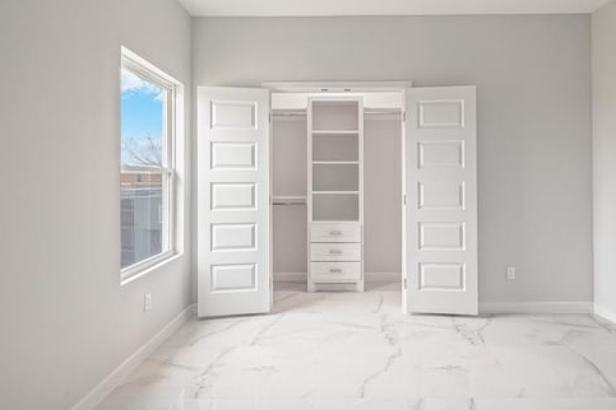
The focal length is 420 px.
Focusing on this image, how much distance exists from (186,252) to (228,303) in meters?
0.61

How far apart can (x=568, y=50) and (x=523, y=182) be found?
51.9 inches

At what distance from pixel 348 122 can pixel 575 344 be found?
135 inches

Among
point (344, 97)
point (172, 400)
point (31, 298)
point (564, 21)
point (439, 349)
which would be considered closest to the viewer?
point (31, 298)

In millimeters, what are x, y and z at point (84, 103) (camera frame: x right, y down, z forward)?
(-1219, -560, 2388)

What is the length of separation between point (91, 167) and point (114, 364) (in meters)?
1.22

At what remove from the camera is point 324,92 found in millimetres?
4144

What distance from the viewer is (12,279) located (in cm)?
186

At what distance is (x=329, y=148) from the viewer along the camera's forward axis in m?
5.47

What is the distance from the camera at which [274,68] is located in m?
4.06

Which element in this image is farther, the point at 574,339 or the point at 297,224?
the point at 297,224

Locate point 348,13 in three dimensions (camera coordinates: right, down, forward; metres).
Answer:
(0.39, -1.81, 3.90)

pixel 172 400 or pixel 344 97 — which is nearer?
pixel 172 400

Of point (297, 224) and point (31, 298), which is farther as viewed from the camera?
point (297, 224)

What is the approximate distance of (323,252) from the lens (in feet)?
16.6

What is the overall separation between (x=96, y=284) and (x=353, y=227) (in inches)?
120

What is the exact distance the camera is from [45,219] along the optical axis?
6.76ft

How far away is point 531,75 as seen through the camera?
12.7 ft

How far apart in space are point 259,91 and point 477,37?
2134mm

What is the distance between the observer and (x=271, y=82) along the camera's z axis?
405 cm

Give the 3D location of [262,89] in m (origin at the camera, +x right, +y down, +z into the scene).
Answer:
(-0.42, -1.09, 3.99)

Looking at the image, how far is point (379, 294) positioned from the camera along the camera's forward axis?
4.78 m

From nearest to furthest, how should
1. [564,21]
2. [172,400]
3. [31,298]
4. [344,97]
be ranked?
[31,298], [172,400], [564,21], [344,97]
